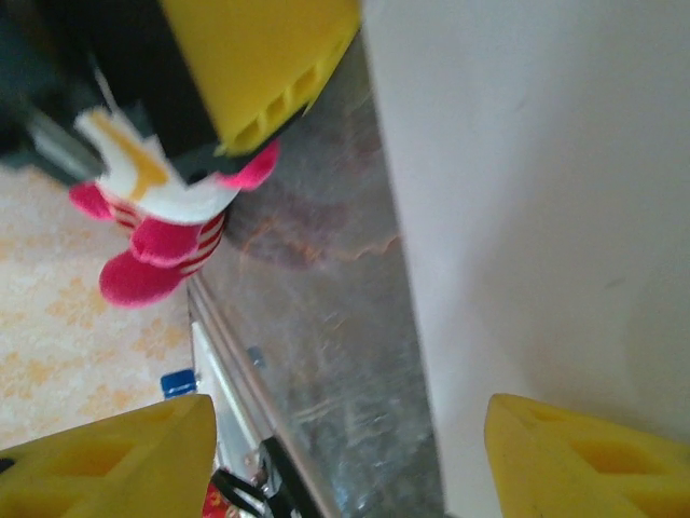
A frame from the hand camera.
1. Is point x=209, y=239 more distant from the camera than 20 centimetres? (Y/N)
Y.
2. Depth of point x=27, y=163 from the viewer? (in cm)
~8 centimetres.
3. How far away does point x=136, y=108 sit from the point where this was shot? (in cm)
~11 centimetres.
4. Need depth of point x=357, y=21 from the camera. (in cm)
~12 centimetres.
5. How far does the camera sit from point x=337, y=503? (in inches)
~8 inches.
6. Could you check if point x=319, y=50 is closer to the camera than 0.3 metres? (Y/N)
Y.
